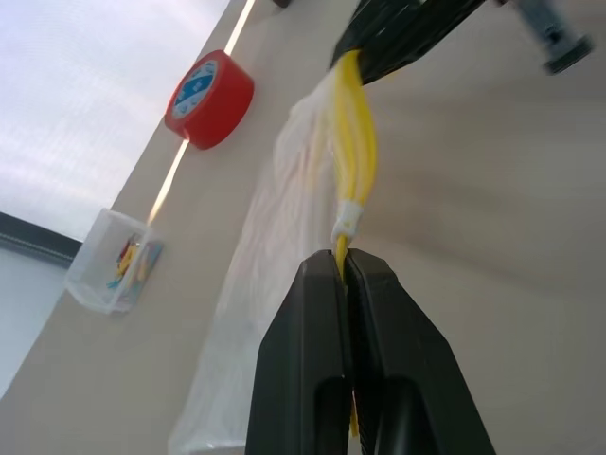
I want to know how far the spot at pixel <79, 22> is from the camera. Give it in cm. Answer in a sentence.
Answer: The spot at pixel <79, 22> is at a depth of 65.0 centimeters.
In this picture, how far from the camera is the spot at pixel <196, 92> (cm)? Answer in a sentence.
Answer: The range from the camera to the spot at pixel <196, 92> is 42.8 centimeters.
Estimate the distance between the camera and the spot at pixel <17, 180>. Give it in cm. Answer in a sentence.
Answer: The spot at pixel <17, 180> has a depth from the camera of 67.2 centimeters.
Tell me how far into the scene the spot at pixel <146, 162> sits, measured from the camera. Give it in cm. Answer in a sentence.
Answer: The distance from the camera to the spot at pixel <146, 162> comes out to 56.6 centimeters.
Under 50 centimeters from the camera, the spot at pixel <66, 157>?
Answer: No.
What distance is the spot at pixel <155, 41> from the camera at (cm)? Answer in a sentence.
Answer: The camera sees the spot at pixel <155, 41> at a depth of 74.3 centimeters.
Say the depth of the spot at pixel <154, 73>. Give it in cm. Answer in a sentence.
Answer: The spot at pixel <154, 73> sits 75.9 centimeters from the camera.
